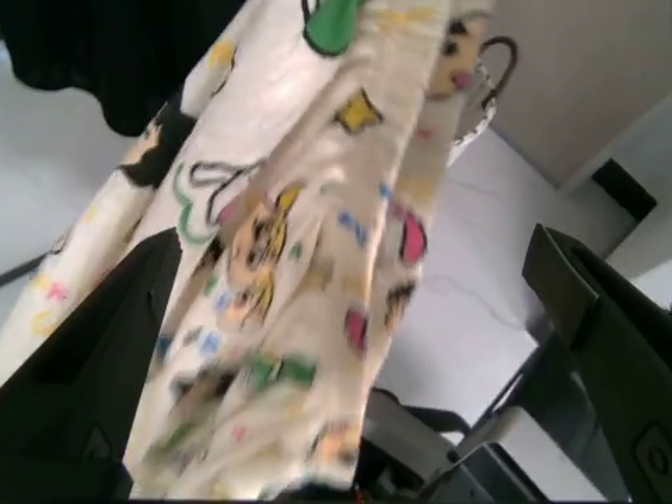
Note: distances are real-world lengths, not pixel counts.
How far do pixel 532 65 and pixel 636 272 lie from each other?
0.777 meters

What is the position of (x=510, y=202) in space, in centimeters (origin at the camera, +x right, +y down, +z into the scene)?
(52.8, -15.1, 140.4)

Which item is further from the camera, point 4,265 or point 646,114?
point 646,114

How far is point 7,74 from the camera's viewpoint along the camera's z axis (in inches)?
40.63

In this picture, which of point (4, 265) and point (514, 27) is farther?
point (514, 27)

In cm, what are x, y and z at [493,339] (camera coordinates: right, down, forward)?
(38.1, 21.2, 111.9)

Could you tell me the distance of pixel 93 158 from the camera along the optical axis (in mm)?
992

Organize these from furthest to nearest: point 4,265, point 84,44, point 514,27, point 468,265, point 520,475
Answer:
point 514,27, point 468,265, point 4,265, point 84,44, point 520,475

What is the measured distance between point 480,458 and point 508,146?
52.21 inches

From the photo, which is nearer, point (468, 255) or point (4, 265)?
point (4, 265)

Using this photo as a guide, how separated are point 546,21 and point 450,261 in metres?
0.781

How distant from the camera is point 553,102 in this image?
1428mm

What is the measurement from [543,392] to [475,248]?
2.633ft

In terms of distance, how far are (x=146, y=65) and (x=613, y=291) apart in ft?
1.862

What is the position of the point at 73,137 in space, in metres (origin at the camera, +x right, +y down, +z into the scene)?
(-0.593, -0.258, 1.001)

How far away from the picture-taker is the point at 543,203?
57.24 inches

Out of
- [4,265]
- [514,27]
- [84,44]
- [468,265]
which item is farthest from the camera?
[514,27]

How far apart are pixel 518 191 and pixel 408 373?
0.762 m

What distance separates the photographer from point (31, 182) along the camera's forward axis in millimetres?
916

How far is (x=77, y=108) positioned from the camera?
1.046 meters

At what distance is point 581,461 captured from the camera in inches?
17.77

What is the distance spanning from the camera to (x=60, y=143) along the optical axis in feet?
3.232

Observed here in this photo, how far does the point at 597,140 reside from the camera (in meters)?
1.399
